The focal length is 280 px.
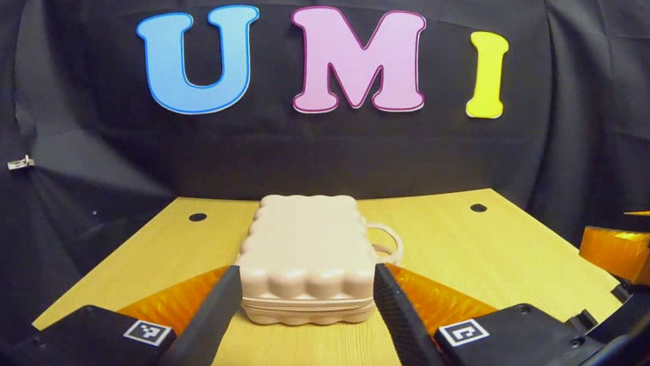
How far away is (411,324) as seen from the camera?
96 mm

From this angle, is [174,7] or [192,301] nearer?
[192,301]

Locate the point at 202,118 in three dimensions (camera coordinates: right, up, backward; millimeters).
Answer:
(-314, 181, -638)

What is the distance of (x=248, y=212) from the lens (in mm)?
763

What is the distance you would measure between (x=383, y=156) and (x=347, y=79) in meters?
0.26

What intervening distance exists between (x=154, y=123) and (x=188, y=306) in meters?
0.70

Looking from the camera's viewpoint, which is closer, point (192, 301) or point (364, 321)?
point (192, 301)

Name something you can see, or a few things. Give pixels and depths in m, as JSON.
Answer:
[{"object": "small pale pink suitcase", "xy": [306, 258], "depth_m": 0.401}]

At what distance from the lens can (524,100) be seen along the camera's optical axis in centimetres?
69.9

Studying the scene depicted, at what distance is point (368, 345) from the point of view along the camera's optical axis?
38.1cm

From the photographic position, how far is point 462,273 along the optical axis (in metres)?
0.53

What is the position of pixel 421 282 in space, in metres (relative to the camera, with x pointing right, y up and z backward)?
(0.052, -0.063, -0.136)

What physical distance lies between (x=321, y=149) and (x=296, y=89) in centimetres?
18.9

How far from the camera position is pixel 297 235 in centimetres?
45.7

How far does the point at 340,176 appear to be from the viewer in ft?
2.52

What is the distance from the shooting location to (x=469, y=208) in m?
0.78

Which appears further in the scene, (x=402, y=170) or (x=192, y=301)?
(x=402, y=170)

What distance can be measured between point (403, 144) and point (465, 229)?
324 millimetres
